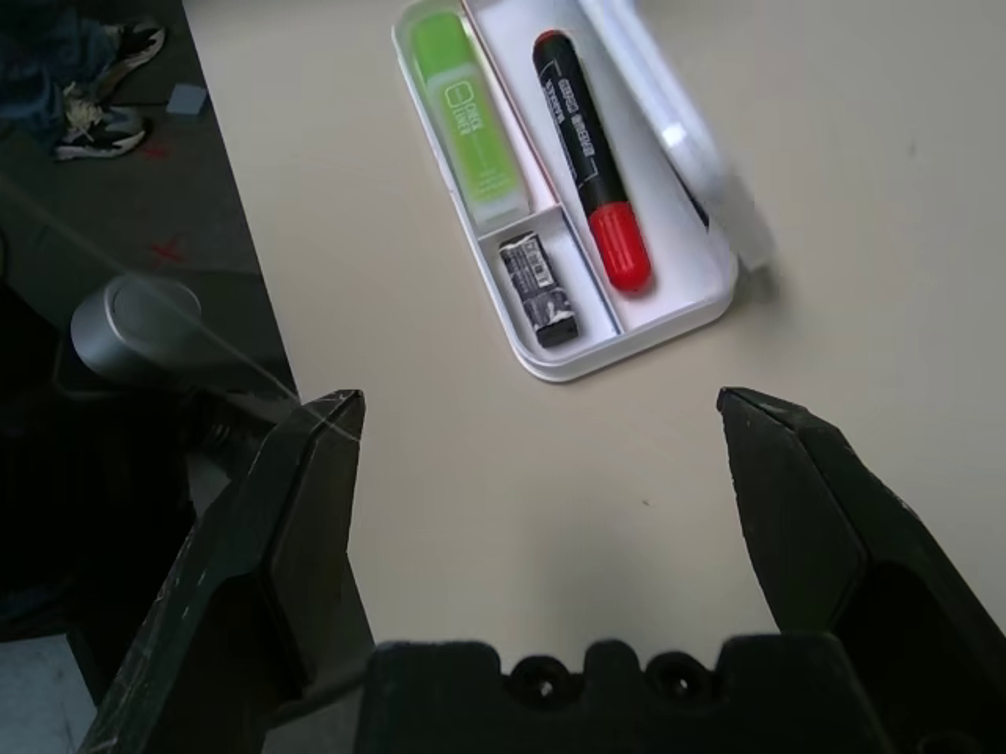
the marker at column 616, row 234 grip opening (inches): 0.7
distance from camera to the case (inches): 8.8
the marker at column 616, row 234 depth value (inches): 8.9
